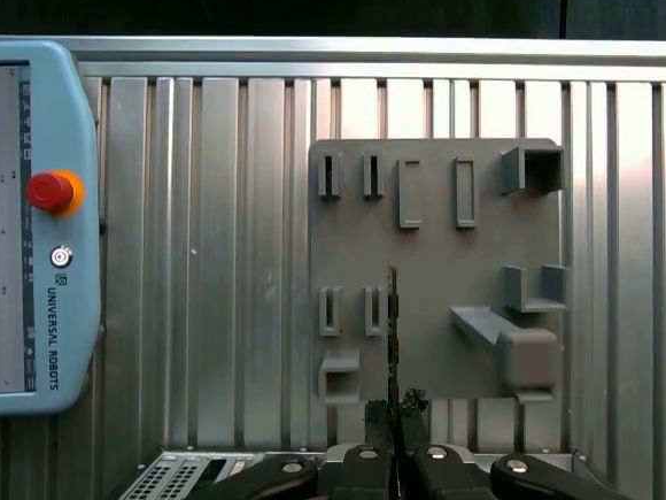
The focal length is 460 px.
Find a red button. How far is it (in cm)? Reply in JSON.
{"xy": [49, 191], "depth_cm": 33.2}
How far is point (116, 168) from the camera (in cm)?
38.6
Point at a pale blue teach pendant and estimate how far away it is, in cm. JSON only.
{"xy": [41, 294], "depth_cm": 35.0}
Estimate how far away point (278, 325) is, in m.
0.38
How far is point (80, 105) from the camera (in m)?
0.35
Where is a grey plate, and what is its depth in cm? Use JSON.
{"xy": [440, 260], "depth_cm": 37.9}
